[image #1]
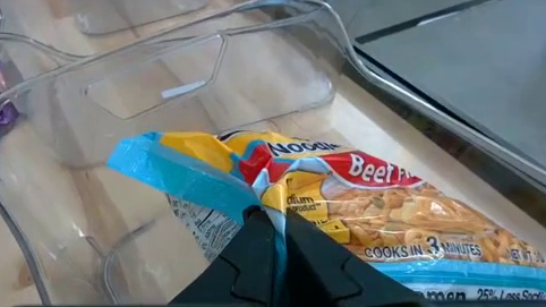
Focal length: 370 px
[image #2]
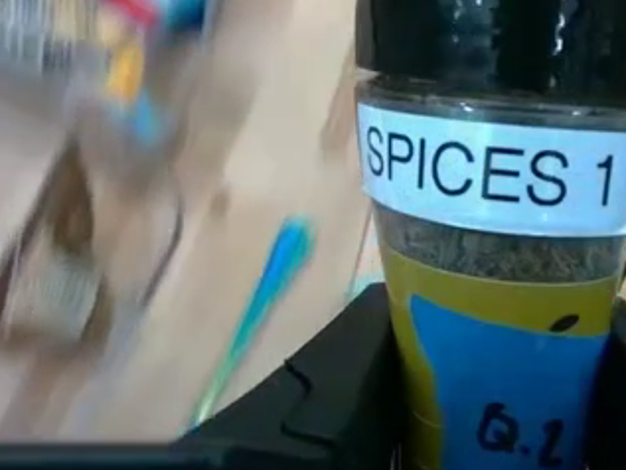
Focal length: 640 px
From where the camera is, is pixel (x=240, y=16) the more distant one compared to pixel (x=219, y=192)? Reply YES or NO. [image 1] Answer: YES
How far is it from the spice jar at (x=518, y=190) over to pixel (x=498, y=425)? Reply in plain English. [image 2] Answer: The distance of the spice jar at (x=518, y=190) from pixel (x=498, y=425) is about 1.2 inches.
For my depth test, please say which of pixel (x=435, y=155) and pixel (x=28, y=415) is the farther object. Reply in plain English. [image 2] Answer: Of the two, pixel (x=435, y=155) and pixel (x=28, y=415), the farther is pixel (x=28, y=415).
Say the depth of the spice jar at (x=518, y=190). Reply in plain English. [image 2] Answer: The photo places the spice jar at (x=518, y=190) at a depth of 2.6 inches.
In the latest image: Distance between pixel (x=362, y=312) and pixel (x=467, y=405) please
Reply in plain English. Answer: The real-world distance between pixel (x=362, y=312) and pixel (x=467, y=405) is approximately 0.8 inches.
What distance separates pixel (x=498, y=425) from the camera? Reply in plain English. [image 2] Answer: The scene depth at pixel (x=498, y=425) is 3.0 inches.
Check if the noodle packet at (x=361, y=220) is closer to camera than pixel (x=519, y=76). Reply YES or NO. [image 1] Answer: YES
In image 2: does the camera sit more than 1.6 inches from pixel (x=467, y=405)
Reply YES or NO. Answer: YES
